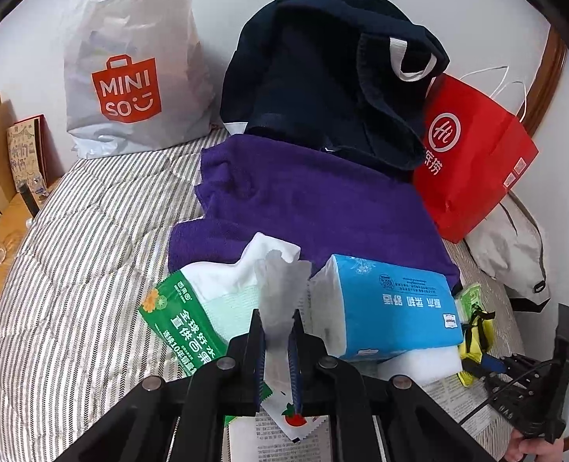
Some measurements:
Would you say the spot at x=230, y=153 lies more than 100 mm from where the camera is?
Yes
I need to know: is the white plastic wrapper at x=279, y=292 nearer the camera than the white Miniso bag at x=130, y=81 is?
Yes
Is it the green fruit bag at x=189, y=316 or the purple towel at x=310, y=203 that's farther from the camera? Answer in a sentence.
Looking at the green fruit bag at x=189, y=316 and the purple towel at x=310, y=203, the one further back is the purple towel.
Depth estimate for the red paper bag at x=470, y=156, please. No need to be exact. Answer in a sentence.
Along the camera's viewing axis, the red paper bag at x=470, y=156 is 29 cm out.
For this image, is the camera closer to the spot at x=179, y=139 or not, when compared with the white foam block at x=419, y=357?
No
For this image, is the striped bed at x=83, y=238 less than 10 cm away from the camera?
No
